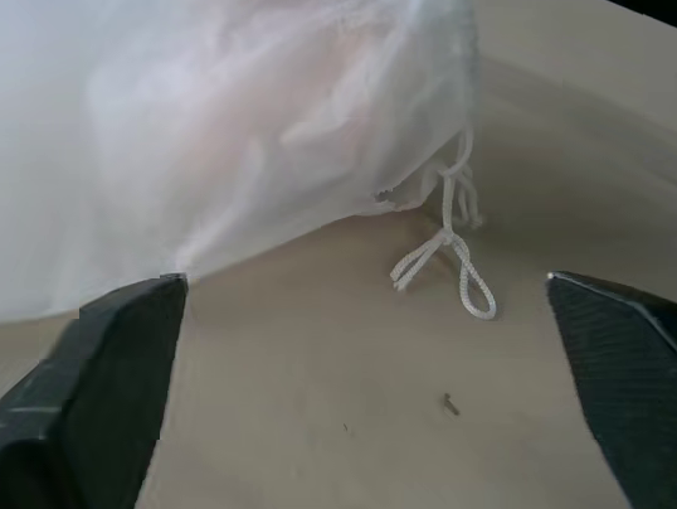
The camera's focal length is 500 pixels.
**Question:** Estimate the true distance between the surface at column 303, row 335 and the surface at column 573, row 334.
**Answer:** approx. 9.0 centimeters

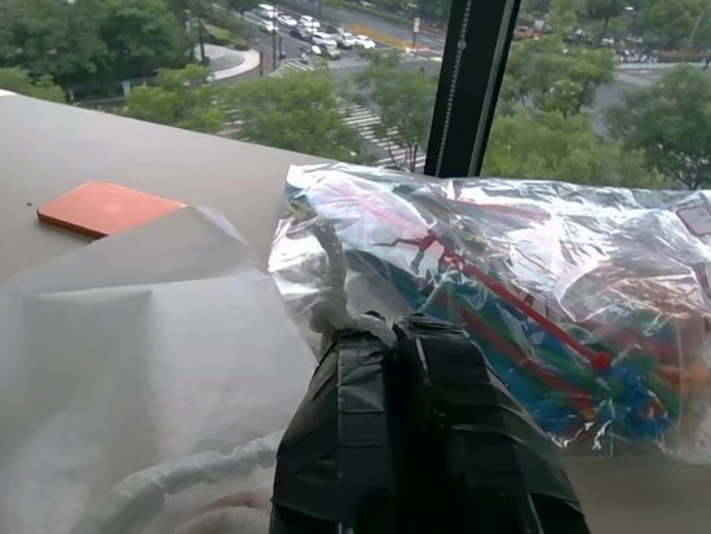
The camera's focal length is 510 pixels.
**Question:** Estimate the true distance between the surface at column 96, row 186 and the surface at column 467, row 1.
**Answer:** approx. 40.3 centimeters

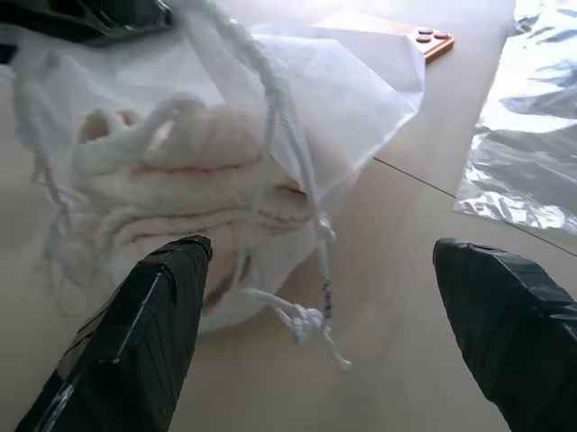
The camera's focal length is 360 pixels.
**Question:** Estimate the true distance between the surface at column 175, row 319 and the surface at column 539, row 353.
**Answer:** approx. 6.6 centimeters

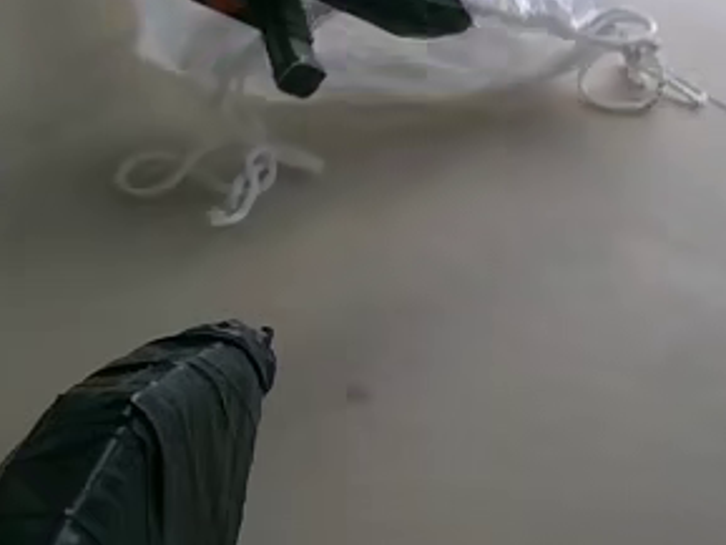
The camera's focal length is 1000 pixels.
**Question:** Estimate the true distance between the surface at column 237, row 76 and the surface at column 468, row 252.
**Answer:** approx. 11.2 centimeters

